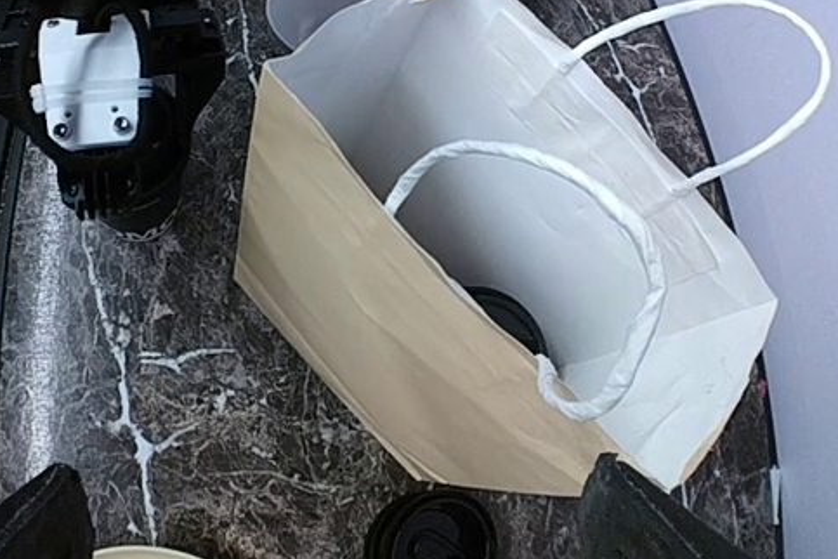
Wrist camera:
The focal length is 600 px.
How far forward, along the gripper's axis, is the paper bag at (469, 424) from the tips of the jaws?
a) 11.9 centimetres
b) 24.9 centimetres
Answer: a
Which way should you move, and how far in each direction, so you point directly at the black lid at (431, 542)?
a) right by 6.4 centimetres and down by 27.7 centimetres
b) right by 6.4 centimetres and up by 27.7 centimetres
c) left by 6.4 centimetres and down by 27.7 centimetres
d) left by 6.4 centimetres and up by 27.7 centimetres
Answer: a
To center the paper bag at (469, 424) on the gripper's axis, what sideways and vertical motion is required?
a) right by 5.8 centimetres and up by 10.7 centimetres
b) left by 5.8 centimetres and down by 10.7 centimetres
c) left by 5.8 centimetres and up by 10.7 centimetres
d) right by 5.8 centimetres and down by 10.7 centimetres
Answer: d
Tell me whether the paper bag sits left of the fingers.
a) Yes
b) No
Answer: b
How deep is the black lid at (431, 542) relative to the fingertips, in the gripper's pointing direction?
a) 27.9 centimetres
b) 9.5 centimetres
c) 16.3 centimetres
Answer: c
